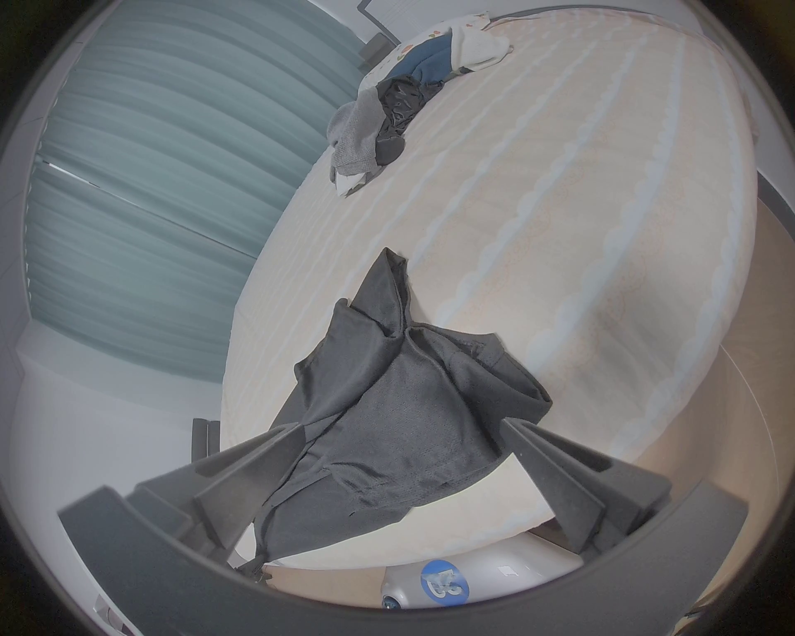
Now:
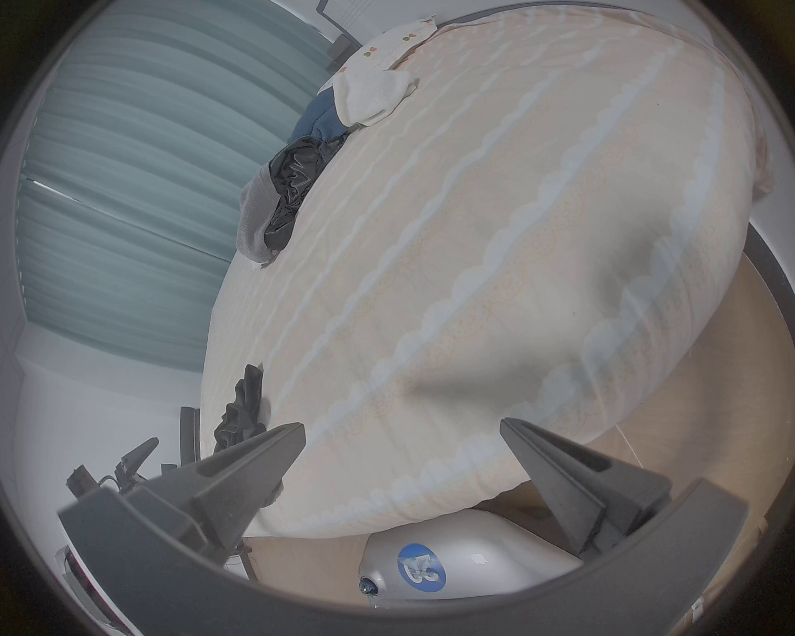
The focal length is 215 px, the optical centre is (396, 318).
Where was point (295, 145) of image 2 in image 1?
[398, 77]
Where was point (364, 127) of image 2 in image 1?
[469, 72]
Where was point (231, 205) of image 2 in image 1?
[260, 196]
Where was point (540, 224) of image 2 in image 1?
out of view
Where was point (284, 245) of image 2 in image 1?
[395, 156]
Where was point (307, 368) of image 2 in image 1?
[553, 186]
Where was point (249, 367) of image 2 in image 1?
[385, 252]
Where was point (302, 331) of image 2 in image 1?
[512, 169]
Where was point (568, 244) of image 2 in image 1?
out of view
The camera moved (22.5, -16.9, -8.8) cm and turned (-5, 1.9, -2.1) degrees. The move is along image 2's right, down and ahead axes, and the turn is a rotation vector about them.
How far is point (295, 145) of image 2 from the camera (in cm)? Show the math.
Match in image 1: (398, 77)
Lens distortion: too large to triangulate
Depth ≈ 34.2 cm
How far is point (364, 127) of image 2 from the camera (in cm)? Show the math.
Match in image 1: (469, 72)
Lens distortion: too large to triangulate
Depth ≈ 32.8 cm
